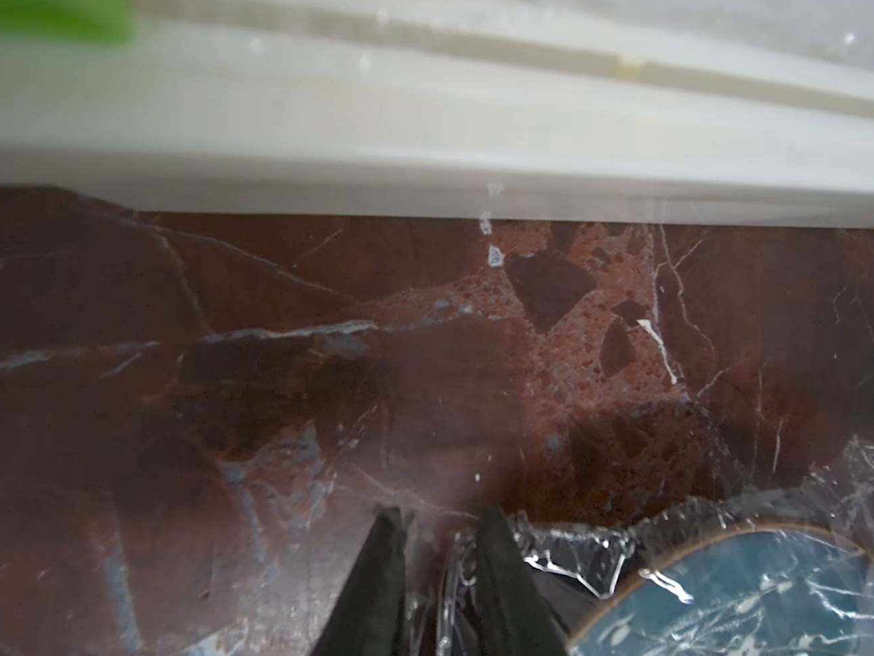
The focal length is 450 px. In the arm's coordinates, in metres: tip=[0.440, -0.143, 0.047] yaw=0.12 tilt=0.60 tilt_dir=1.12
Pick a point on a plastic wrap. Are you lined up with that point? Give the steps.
Plastic wrap: at (806, 581)
Going straight down, the gripper lands at: (399, 470)
Offset right in the image ≈ 0.118 m
Offset up in the image ≈ -0.035 m
Image right, in the arm's axes = (cos(yaw), sin(yaw)) = (cos(0.12), sin(0.12)) = (0.993, 0.120)
Image up, in the arm's axes = (-sin(yaw), cos(yaw)) = (-0.120, 0.993)
Move = offset right × image right + offset up × image up = 0.118 × (0.993, 0.120) + (-0.035) × (-0.120, 0.993) = (0.121, -0.021) m
New position = tip + move = (0.440, -0.143) + (0.121, -0.021) = (0.561, -0.164) m
Distance to move = √(0.121² + (-0.021)²) = 0.123 m
Lined up (within 0.02 m)? 0.123 ≥ 0.02, so no
